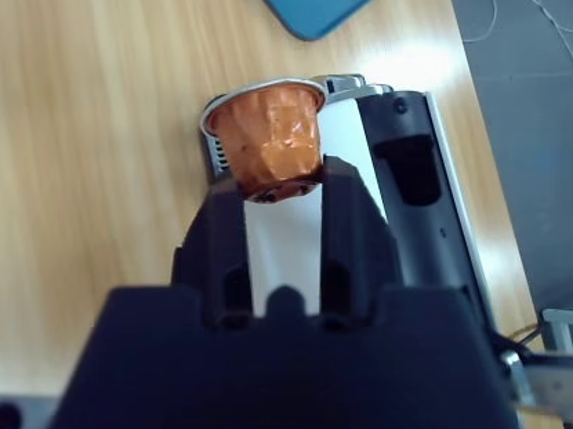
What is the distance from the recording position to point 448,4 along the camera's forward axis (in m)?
0.545

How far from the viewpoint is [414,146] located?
8.19 inches

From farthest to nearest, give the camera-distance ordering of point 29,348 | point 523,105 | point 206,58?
1. point 523,105
2. point 206,58
3. point 29,348

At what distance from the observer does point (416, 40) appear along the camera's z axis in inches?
20.13

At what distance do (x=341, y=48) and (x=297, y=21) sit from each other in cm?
6.0

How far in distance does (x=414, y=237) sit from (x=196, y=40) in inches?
11.61

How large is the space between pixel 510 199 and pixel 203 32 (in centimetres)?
166.5

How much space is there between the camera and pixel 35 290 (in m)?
0.307

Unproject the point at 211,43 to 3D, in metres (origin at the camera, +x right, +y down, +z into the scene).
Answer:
(-0.072, -0.167, 0.390)

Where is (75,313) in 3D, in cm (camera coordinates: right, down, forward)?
(-16.2, 7.6, 31.8)

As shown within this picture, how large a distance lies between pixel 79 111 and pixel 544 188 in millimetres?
1983

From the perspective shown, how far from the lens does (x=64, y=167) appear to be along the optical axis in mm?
324

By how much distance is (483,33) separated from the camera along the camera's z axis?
1.765m

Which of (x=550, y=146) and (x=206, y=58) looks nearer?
(x=206, y=58)

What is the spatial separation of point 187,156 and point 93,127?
0.080m

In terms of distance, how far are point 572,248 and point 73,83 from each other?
83.38 inches

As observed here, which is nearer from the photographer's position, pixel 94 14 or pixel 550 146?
pixel 94 14

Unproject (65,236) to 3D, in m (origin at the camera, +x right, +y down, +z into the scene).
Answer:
(-0.172, 0.017, 0.319)

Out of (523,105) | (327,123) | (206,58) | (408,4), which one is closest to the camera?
(327,123)

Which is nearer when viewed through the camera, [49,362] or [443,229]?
[443,229]

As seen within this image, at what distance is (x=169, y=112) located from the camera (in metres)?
0.365

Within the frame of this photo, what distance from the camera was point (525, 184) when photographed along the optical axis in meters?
1.761

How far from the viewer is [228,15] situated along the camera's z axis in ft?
1.311
